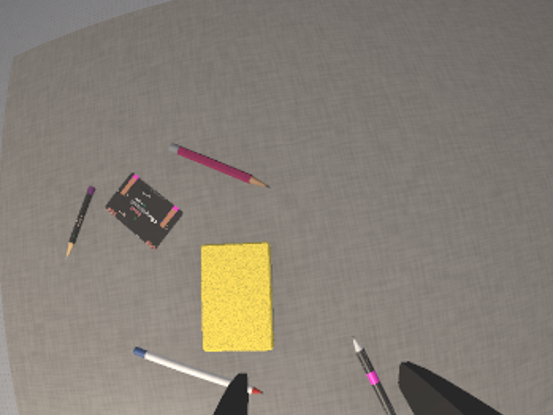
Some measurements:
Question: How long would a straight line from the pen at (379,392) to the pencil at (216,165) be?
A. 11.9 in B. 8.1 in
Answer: A

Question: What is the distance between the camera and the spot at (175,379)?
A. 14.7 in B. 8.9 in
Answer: A

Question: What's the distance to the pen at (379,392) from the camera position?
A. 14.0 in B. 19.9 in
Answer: A

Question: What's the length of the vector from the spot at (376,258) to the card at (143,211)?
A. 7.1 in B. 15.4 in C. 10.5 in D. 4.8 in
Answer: C

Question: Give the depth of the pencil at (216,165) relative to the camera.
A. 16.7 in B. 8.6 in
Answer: A

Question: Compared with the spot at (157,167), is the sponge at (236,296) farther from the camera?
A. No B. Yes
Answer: A

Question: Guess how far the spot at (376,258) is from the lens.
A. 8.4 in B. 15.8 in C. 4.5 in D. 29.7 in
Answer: B

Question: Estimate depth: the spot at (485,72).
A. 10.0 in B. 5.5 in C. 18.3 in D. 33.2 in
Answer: C

